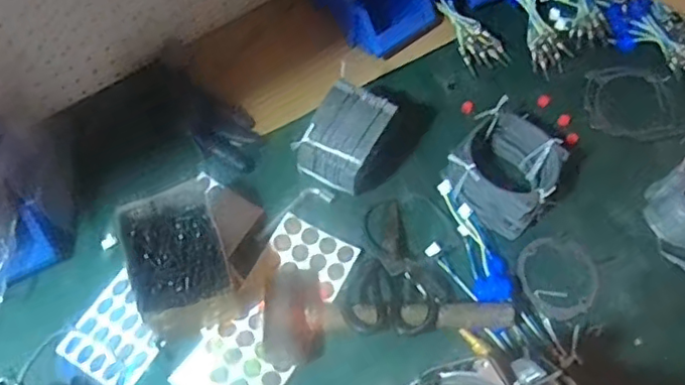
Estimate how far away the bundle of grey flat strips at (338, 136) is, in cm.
74.0
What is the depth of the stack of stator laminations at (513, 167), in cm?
75.7
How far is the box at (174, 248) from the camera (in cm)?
67.3
